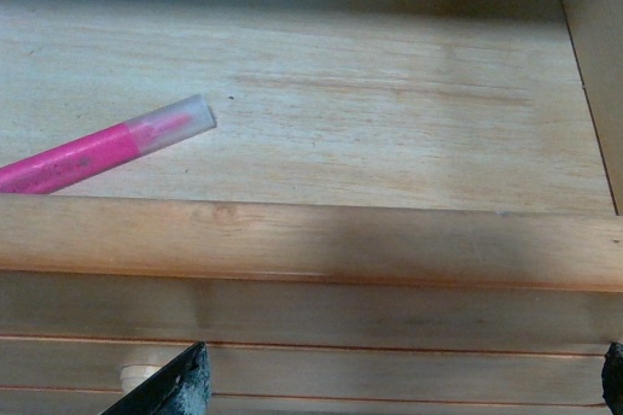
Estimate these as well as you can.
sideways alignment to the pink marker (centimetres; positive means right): -12.4
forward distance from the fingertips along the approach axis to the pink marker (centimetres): 11.8
